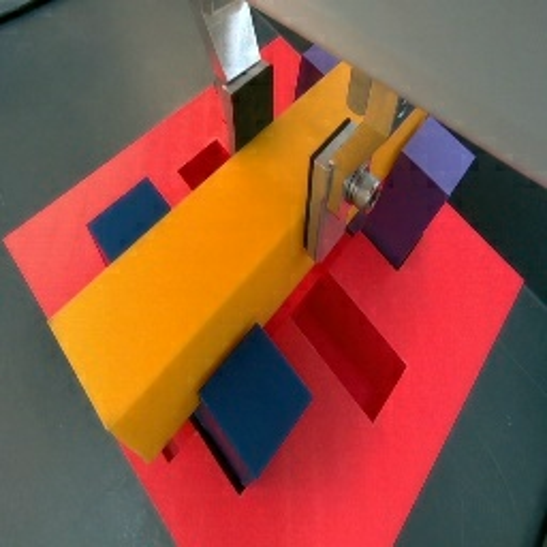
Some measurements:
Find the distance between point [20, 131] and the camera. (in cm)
Approx. 28 cm.
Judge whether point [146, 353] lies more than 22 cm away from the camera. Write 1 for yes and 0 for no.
0
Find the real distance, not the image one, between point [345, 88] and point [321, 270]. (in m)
Approx. 0.09 m.
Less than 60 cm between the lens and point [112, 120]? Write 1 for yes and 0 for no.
1
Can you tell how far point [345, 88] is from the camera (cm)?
Approx. 16 cm.
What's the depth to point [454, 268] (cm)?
Approx. 22 cm.
